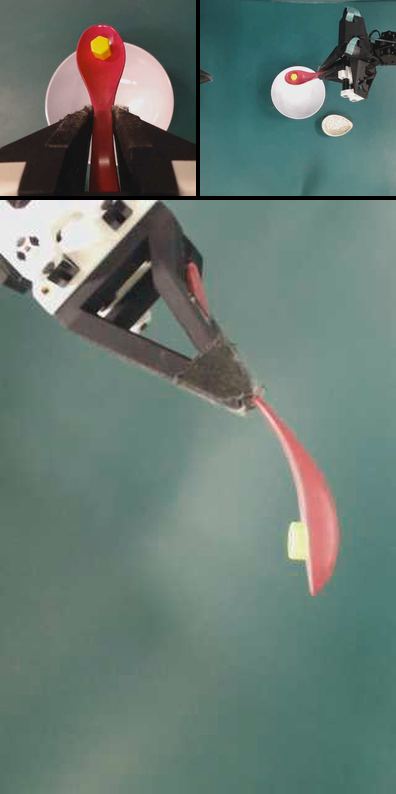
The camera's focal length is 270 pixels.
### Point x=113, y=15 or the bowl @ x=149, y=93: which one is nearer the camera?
bowl @ x=149, y=93

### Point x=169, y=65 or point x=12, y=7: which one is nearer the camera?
point x=169, y=65

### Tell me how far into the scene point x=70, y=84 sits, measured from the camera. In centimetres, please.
36.0

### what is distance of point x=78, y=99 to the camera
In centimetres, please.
36.9

